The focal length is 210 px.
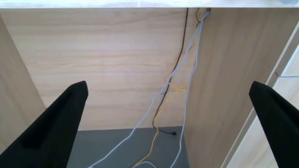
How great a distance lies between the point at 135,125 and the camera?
44.57 inches

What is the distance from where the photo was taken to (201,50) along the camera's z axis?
0.765 metres

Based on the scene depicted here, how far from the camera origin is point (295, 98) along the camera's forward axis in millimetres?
375

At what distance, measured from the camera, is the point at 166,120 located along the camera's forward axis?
3.627 feet

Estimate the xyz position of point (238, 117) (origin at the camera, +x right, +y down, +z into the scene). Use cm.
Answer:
(20.7, 7.9, 49.0)

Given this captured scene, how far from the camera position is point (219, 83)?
61.2cm

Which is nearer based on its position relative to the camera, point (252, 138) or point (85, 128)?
point (252, 138)

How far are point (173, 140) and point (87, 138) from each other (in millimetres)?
445

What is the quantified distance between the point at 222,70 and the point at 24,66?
0.723 m

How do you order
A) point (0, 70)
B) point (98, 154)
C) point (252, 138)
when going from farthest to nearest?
1. point (98, 154)
2. point (0, 70)
3. point (252, 138)

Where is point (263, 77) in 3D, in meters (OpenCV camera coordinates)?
(0.209, -0.011, 0.388)

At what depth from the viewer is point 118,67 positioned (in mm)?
879

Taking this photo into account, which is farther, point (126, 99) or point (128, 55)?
point (126, 99)

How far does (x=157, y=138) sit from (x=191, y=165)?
227 millimetres

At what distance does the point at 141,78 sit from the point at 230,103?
458 mm

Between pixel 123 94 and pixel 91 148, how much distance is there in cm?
33.6

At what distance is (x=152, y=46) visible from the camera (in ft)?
2.686

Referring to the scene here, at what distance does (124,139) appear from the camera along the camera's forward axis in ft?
3.587

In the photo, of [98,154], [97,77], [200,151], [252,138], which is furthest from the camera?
[98,154]

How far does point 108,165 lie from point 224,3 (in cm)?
92.9

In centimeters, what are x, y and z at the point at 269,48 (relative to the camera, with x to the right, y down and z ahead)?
(21.1, -6.2, 37.8)

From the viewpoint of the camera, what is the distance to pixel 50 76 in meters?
0.898

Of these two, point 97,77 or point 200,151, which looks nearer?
point 200,151
